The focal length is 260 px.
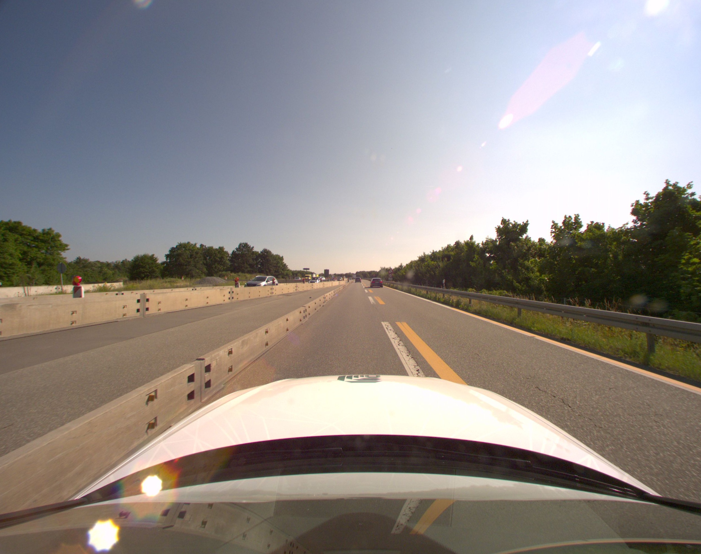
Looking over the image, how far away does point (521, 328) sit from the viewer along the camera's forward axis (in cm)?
755

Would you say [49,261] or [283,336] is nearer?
[283,336]

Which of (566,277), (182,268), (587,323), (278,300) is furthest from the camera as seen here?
(182,268)

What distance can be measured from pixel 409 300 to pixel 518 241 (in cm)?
1112

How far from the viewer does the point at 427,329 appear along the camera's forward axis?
290 inches

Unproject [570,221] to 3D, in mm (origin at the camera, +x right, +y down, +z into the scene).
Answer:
(11089, -2751, 13538)

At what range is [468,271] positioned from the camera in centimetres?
2442

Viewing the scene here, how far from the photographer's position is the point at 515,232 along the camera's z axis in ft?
70.1

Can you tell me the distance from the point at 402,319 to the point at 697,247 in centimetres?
834

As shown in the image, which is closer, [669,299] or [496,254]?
[669,299]

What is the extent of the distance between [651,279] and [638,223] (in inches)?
128

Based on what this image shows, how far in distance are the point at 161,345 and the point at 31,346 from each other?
2590 millimetres

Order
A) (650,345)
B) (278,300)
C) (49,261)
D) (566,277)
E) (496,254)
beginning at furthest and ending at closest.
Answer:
1. (49,261)
2. (496,254)
3. (278,300)
4. (566,277)
5. (650,345)

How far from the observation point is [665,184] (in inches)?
405

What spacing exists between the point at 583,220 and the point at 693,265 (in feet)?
22.9

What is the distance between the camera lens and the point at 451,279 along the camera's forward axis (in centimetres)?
2673

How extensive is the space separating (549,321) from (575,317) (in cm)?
134

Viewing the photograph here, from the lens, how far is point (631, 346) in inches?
203

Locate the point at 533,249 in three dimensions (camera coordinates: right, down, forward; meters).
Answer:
(13.64, -2.01, 20.11)

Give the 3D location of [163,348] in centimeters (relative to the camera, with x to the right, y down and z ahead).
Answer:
(-417, 155, 569)

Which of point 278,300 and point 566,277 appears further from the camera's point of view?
point 278,300

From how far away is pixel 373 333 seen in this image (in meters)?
6.87

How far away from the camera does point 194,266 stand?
74193 millimetres
